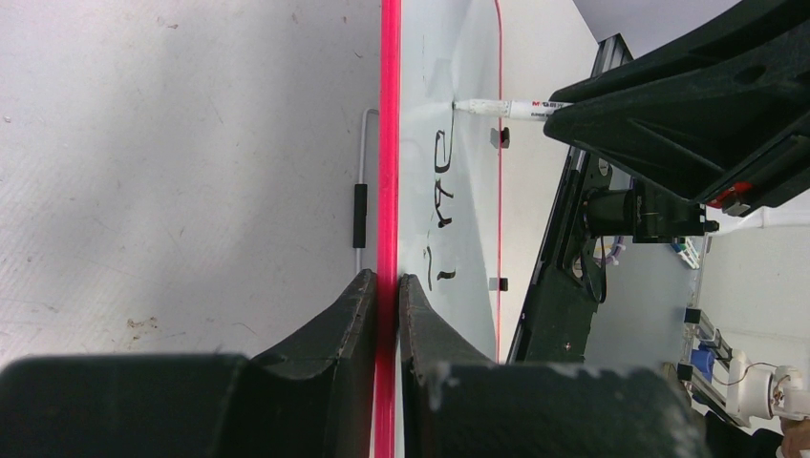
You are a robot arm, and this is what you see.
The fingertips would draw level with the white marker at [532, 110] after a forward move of 9.5 cm.
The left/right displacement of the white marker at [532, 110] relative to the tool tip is 6.8 cm right.
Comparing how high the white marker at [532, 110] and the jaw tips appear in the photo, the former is higher.
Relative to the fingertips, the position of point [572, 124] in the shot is higher.
